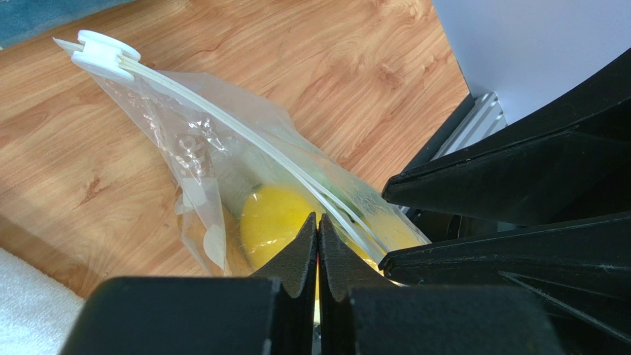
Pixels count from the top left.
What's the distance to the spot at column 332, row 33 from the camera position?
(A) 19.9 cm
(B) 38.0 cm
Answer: (B) 38.0 cm
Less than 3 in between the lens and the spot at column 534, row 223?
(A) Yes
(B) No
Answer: (B) No
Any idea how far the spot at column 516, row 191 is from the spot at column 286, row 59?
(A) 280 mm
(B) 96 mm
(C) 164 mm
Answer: (A) 280 mm
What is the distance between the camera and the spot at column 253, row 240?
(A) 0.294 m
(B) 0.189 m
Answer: (B) 0.189 m
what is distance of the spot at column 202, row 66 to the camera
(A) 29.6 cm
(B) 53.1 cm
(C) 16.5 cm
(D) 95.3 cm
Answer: (A) 29.6 cm
